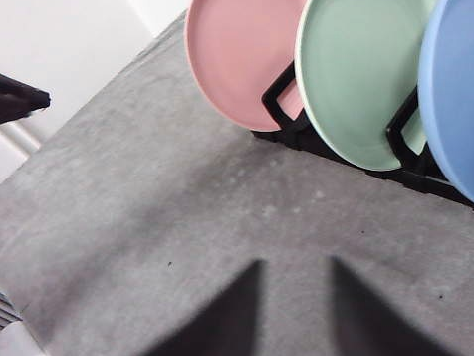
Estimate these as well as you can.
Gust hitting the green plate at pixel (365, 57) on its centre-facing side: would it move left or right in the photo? Right
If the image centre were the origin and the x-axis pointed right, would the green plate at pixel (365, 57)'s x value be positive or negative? Positive
